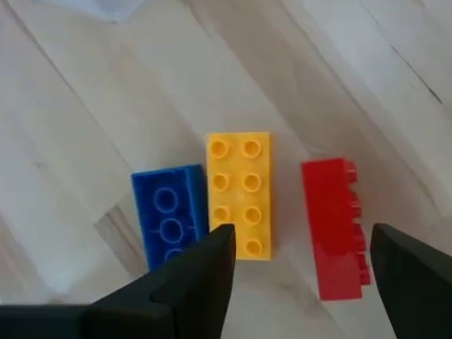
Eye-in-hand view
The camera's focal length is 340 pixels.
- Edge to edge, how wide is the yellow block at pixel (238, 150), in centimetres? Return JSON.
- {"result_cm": 3.0}
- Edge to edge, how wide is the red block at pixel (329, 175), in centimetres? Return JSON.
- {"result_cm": 2.2}
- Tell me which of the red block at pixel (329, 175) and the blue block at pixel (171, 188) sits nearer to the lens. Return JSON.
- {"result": "red block"}
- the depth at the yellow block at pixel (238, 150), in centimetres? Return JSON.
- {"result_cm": 16.2}
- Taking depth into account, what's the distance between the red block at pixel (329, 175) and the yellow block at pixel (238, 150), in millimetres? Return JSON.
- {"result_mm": 46}
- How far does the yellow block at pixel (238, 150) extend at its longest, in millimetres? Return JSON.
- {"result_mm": 61}
